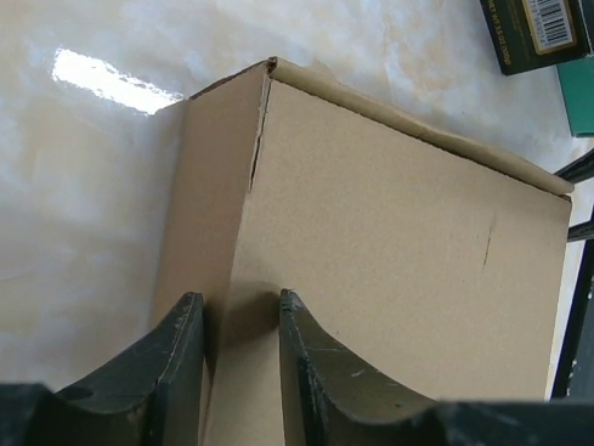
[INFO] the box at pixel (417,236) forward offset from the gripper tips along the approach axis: 0.03 m
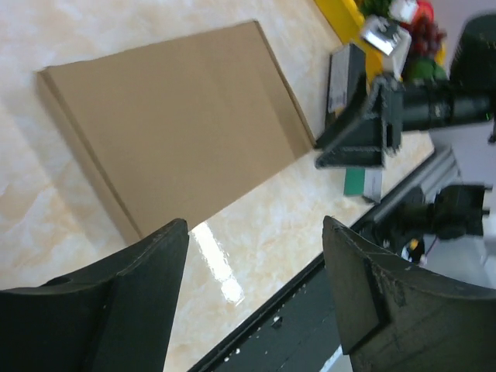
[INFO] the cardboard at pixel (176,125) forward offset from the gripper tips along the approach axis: 0.17 m
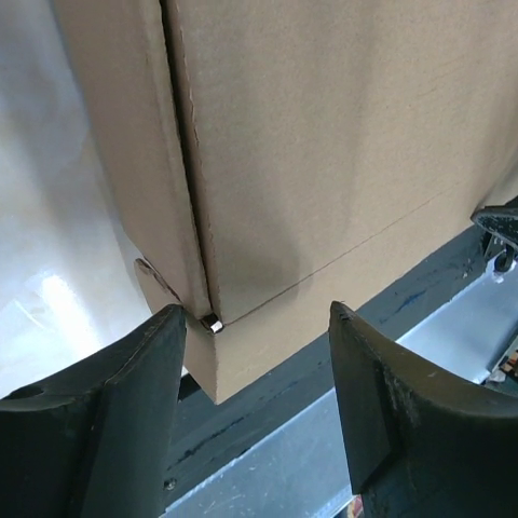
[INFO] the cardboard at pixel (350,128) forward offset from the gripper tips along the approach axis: 0.03 m
